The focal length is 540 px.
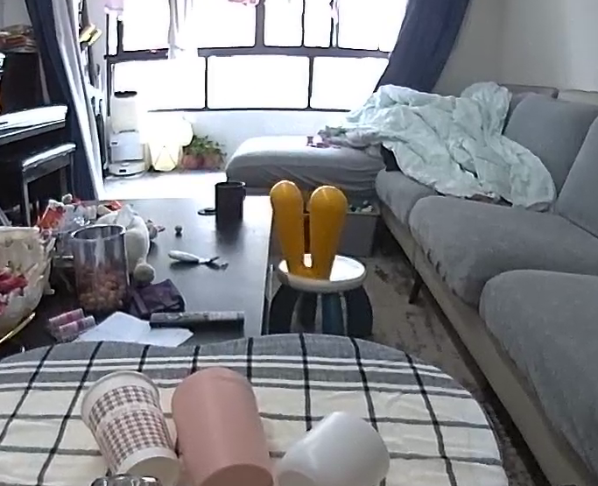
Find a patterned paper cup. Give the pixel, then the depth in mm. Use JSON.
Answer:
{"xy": [131, 428], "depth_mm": 381}

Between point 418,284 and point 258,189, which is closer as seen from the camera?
point 418,284

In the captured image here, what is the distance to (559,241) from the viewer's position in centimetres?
143.1

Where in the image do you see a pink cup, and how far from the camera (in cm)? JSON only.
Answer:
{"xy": [223, 441], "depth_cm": 37.1}

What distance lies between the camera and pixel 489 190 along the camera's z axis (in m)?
1.95

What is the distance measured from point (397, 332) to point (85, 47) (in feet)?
11.85

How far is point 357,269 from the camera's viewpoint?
63.51 inches

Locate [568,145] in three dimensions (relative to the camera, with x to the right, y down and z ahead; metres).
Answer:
(1.070, -0.428, 1.962)

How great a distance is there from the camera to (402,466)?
42.4 centimetres

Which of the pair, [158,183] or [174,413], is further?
[158,183]

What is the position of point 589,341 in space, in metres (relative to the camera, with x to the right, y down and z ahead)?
(0.506, 0.155, 0.831)

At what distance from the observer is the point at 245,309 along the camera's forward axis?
36.94 inches

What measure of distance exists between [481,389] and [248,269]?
755 mm

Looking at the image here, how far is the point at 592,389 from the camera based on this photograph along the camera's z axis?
2.381 feet

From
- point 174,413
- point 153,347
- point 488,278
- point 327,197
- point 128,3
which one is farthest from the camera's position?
point 128,3

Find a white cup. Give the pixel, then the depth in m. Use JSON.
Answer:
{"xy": [334, 468], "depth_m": 0.349}

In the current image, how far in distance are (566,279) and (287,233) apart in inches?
29.44

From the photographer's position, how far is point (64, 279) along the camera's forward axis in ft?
3.20

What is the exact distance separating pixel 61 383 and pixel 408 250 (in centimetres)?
165.2

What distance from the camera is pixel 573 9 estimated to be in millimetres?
2311
